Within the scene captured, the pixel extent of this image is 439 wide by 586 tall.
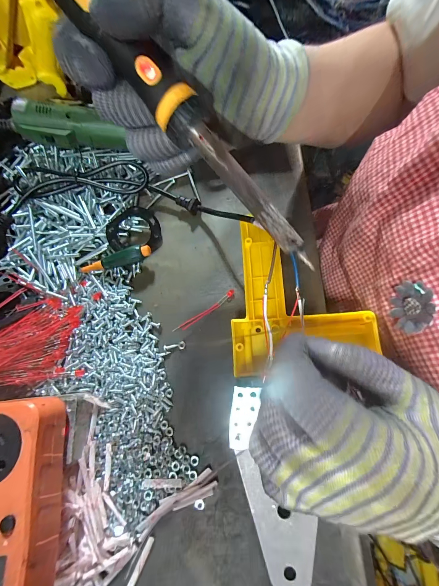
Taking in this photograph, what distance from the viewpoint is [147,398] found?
8.57 inches

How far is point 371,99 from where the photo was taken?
22.9 centimetres

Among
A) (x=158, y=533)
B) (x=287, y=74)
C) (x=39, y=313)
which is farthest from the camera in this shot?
(x=39, y=313)

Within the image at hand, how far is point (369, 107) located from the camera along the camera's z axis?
0.232m

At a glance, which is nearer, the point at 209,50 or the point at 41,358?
the point at 209,50

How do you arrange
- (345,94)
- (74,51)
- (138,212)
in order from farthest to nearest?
1. (138,212)
2. (345,94)
3. (74,51)

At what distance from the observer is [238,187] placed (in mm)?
137

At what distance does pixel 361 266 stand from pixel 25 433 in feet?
0.940

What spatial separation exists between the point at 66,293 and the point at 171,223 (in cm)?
13.4

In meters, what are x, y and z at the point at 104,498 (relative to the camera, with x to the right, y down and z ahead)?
(-0.086, 0.154, 0.186)

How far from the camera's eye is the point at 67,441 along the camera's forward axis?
0.184 metres

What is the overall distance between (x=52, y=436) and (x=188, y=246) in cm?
19.8

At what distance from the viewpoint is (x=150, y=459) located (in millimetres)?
200

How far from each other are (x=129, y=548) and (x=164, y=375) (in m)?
0.123

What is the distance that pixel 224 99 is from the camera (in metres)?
0.149

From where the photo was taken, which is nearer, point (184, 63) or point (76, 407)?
point (184, 63)

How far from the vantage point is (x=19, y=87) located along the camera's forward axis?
15.44 inches

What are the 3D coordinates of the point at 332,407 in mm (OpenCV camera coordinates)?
(46, 47, 102)

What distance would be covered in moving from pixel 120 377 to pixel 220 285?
127mm

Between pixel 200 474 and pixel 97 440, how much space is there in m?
0.090

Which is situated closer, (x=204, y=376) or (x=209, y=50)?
(x=209, y=50)

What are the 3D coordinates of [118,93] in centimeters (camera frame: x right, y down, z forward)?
(-5.6, -11.0, 13.7)

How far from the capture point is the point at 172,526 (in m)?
0.188
